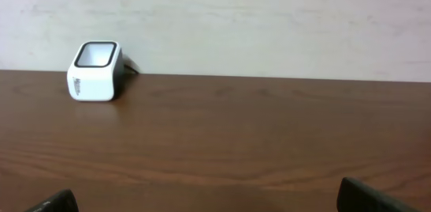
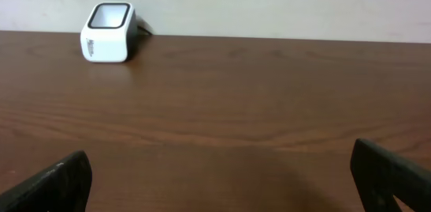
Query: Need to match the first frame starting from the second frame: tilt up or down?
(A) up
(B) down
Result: (A) up
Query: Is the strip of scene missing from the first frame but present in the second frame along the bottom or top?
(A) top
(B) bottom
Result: (B) bottom
